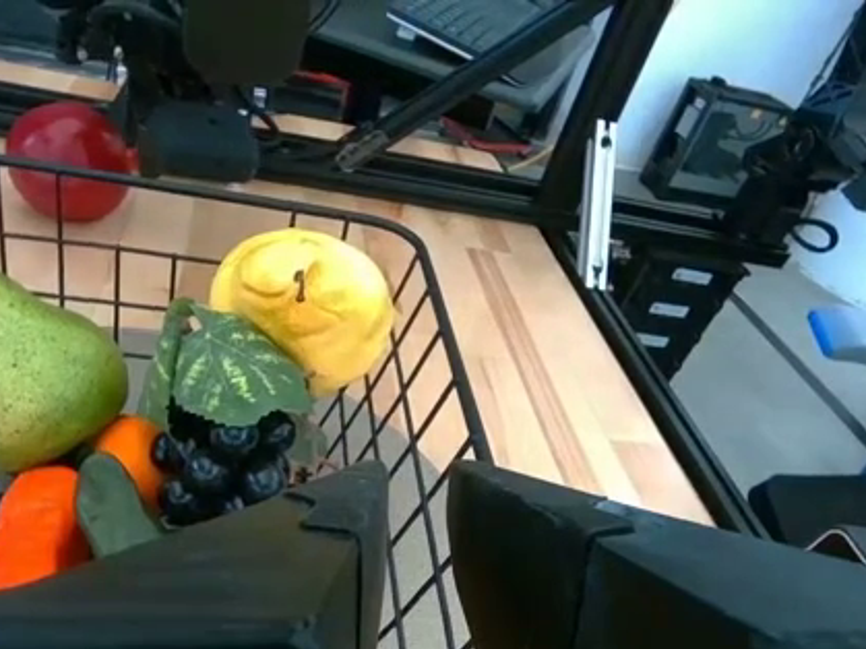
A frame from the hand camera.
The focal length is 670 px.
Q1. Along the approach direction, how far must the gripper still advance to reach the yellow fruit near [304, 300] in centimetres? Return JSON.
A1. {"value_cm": 15.8}

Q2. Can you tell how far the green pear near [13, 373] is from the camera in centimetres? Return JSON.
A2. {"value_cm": 24.8}

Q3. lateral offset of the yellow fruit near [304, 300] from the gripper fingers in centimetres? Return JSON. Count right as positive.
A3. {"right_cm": -3.2}

